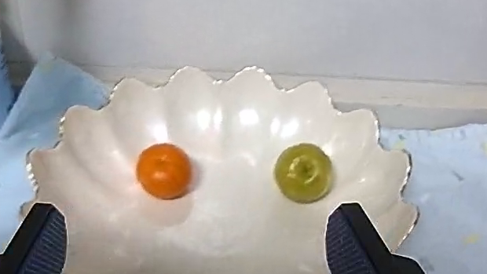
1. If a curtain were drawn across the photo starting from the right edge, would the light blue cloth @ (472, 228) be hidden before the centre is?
Yes.
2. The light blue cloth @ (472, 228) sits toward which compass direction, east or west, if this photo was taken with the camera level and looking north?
East.
